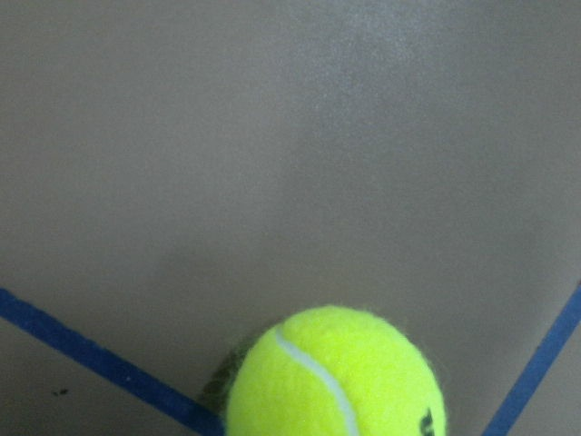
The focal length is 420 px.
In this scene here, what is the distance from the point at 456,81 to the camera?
168 mm

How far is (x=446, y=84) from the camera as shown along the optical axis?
167 millimetres

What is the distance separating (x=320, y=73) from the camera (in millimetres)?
162

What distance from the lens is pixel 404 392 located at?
4.40 inches

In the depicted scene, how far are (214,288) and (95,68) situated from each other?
0.302 feet

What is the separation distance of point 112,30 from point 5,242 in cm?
8.6

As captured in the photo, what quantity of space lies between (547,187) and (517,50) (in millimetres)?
57

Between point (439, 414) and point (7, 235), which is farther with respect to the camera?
point (7, 235)

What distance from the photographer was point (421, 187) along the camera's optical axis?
168 mm

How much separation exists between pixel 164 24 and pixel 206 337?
118 millimetres

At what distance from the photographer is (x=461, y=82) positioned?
168 mm

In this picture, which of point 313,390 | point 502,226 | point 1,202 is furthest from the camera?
point 502,226

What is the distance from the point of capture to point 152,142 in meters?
0.16

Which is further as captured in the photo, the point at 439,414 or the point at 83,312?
the point at 83,312

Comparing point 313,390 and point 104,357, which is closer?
point 313,390

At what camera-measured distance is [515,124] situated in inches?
6.73

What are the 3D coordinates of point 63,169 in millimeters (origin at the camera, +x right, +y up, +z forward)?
(-83, 17, 153)

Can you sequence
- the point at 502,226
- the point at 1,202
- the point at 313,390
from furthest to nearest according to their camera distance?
the point at 502,226 → the point at 1,202 → the point at 313,390

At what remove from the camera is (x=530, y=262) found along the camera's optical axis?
174mm

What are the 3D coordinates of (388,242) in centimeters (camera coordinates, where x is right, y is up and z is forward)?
(3.9, -1.0, 16.7)

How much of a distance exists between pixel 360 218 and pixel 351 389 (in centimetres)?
7.3

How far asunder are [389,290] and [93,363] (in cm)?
11.7

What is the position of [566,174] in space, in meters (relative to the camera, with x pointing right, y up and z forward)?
(0.115, 0.017, 0.175)
